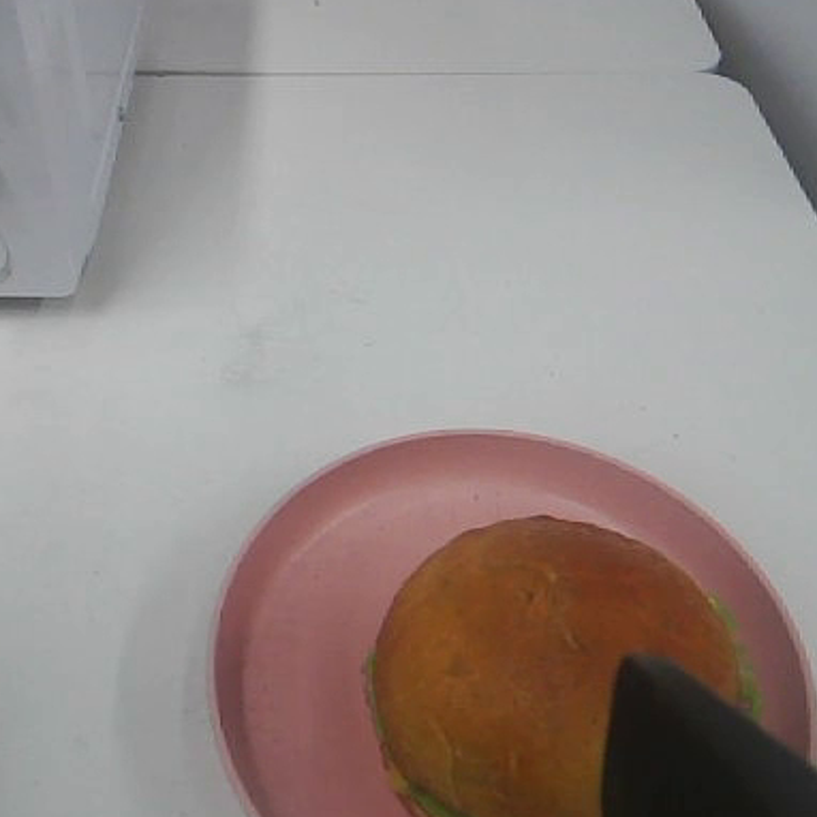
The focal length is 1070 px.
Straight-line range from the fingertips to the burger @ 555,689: 7 in.
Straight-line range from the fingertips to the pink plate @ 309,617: 11 in.
